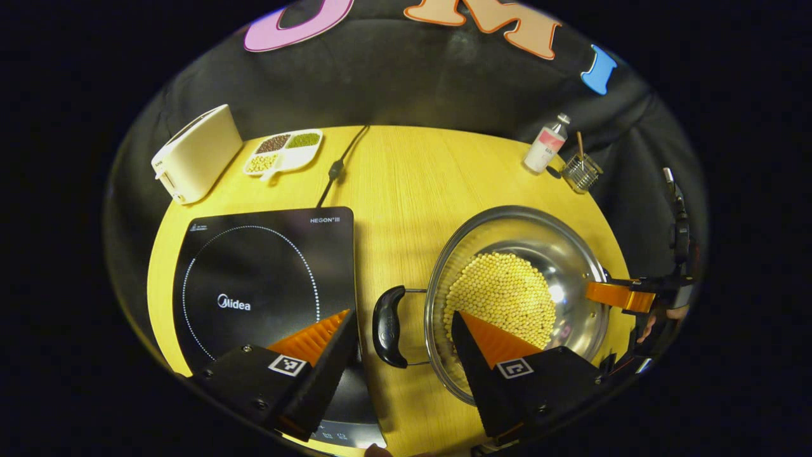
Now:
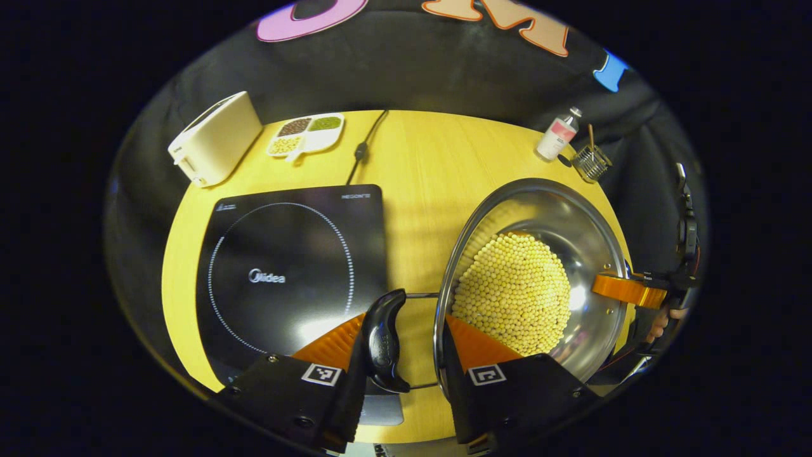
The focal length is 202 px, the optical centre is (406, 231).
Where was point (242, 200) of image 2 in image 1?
[213, 221]
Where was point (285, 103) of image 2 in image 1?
[265, 117]
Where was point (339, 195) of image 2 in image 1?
[308, 218]
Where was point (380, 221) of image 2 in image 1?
[350, 245]
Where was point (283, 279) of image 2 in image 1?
[248, 307]
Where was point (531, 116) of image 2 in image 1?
[517, 126]
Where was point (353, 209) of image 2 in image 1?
[321, 234]
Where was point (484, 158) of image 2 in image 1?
[468, 174]
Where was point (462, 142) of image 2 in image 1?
[445, 157]
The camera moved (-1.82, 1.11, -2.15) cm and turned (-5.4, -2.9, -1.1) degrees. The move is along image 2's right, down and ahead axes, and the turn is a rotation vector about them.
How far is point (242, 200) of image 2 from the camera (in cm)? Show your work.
Same point in image 1: (213, 221)
Lens distortion: too large to triangulate
Depth ≈ 22.1 cm
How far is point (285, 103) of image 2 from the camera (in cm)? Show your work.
Same point in image 1: (265, 117)
Lens distortion: too large to triangulate
Depth ≈ 32.3 cm
